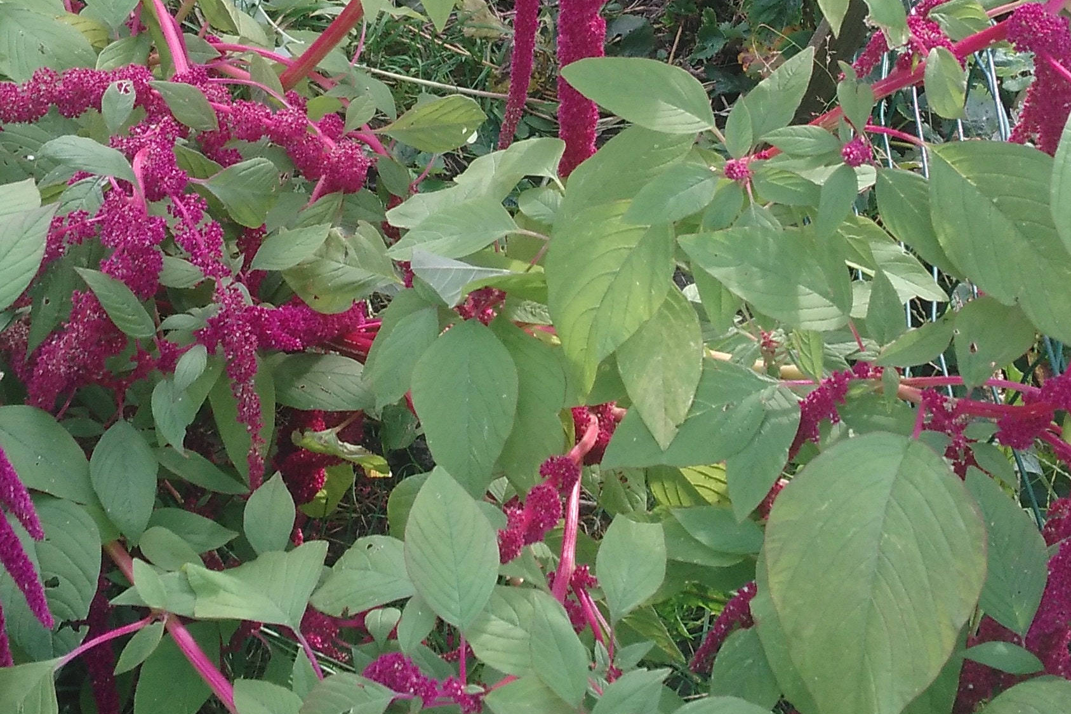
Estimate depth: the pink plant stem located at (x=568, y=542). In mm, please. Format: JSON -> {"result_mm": 957}
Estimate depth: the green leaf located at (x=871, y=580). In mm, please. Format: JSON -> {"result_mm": 793}
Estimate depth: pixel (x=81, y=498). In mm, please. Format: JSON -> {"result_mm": 984}
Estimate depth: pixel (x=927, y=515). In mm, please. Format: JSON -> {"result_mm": 799}
